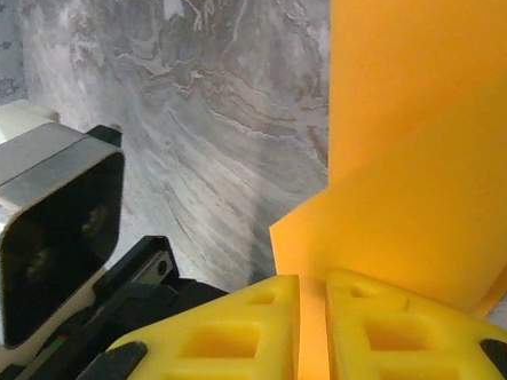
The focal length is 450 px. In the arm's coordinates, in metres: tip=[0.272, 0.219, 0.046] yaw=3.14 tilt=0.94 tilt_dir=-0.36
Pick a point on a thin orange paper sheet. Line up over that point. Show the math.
Thin orange paper sheet: at (504, 26)
Going straight down, the gripper lands at: (323, 288)
Offset right in the image ≈ 0.025 m
Offset up in the image ≈ 0.054 m
Image right, in the arm's axes = (cos(yaw), sin(yaw)) = (cos(3.14), sin(3.14)) = (-1.000, 0.002)
Image up, in the arm's axes = (-sin(yaw), cos(yaw)) = (-0.002, -1.000)
Move = offset right × image right + offset up × image up = 0.025 × (-1.000, 0.002) + 0.054 × (-0.002, -1.000) = (-0.025, -0.054) m
New position = tip + move = (0.272, 0.219) + (-0.025, -0.054) = (0.247, 0.165) m
Length of the move = √((-0.025)² + (-0.054)²) = 0.060 m
Lined up to begin with (within 0.02 m)? 0.060 ≥ 0.02, so no
